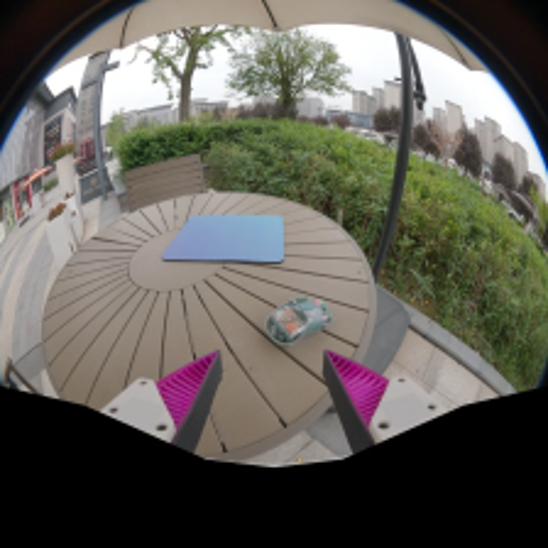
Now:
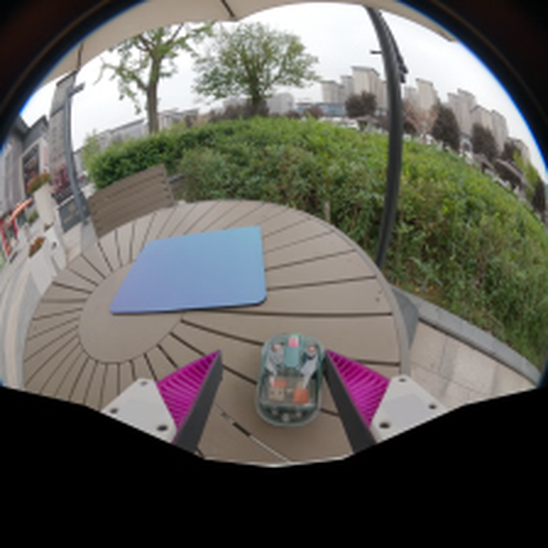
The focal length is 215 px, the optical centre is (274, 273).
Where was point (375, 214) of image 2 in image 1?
[382, 225]
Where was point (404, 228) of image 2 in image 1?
[406, 242]
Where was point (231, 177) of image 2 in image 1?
[255, 174]
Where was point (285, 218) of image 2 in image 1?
[302, 214]
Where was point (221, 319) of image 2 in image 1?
[252, 269]
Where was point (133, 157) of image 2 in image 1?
[162, 142]
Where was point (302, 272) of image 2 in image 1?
[310, 249]
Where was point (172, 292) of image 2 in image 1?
[216, 250]
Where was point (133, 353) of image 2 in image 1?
[183, 285]
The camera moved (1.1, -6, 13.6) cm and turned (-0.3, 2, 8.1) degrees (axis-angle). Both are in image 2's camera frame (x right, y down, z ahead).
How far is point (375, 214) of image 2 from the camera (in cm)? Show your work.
In image 1: (382, 225)
Lens distortion: too large to triangulate
Depth by eye ≈ 127.3 cm
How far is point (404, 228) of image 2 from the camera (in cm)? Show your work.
In image 1: (406, 242)
Lens distortion: too large to triangulate
Depth by eye ≈ 115.8 cm
